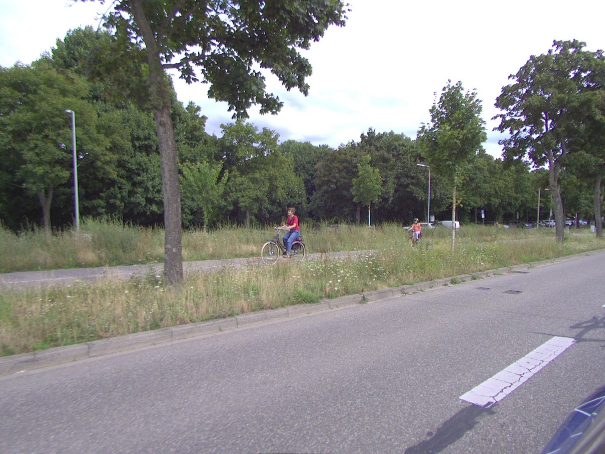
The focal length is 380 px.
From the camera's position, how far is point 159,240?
1244 centimetres

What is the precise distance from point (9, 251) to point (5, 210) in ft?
65.2

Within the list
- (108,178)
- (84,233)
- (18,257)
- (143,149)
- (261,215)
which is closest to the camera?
(18,257)

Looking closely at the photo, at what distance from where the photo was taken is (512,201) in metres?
71.9

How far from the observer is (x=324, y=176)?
39.4 meters

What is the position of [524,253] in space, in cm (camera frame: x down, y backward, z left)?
(98, -1503, -860)

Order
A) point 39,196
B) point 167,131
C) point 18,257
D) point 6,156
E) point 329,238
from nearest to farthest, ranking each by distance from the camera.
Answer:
point 167,131
point 18,257
point 329,238
point 6,156
point 39,196

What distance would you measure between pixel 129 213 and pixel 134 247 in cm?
2057

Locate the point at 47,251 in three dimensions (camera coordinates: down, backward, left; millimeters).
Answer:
(593, -9204, 6465)

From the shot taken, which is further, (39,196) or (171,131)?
(39,196)

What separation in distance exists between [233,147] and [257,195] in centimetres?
533

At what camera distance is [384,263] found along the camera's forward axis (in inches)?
378

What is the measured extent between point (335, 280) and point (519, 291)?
4.43 m

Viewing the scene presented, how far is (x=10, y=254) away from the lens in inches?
366

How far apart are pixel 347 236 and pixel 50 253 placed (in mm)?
11956

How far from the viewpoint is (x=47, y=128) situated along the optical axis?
1880cm

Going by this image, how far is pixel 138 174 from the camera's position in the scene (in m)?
25.2

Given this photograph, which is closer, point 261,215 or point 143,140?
point 143,140

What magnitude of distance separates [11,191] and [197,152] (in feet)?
44.9

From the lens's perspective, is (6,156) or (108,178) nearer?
(6,156)

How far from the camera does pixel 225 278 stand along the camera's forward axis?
22.4 ft

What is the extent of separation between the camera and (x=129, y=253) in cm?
1115

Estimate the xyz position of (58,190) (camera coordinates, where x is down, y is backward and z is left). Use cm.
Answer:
(-228, -2340, 1574)
